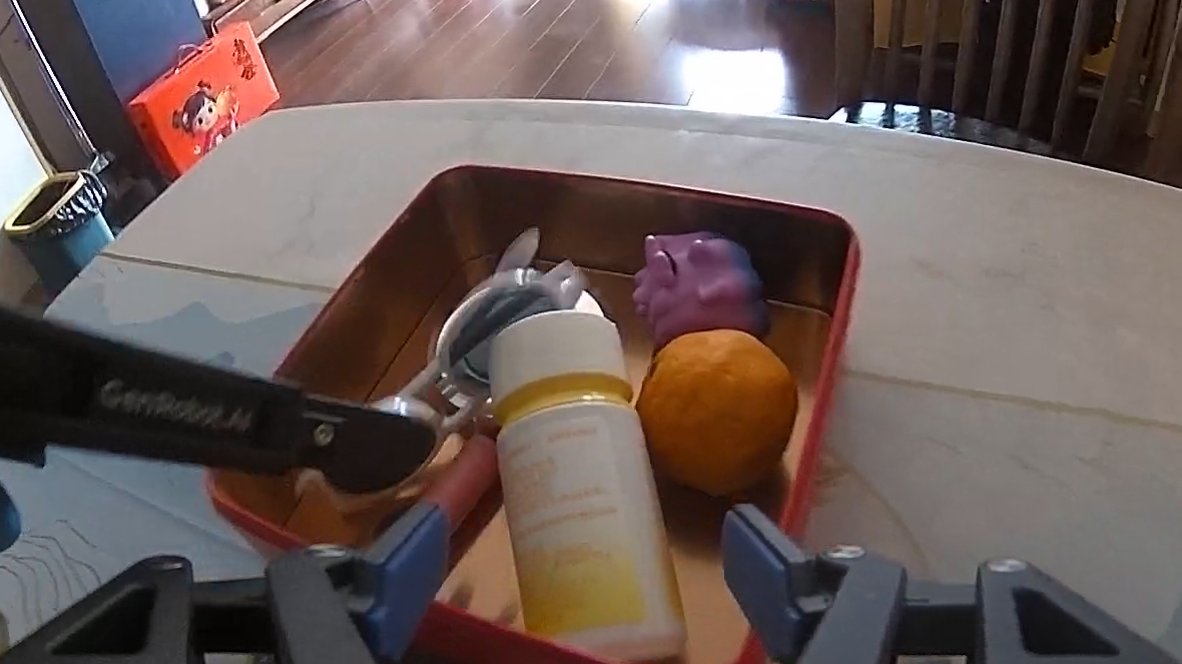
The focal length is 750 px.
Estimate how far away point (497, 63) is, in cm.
221.1
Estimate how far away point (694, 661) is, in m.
0.22
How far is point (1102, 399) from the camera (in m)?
0.26
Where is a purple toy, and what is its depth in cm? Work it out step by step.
Pixel: (700, 289)
Endpoints: (632, 295), (760, 279)
Size in the image = sqrt((760 - 632)^2 + (295 - 279)^2) = 129 px
Physical size ≈ 4.8 cm
Distance = focal length * physical size / size in the image = 750 * 4.8 / 129 = 27.9 cm
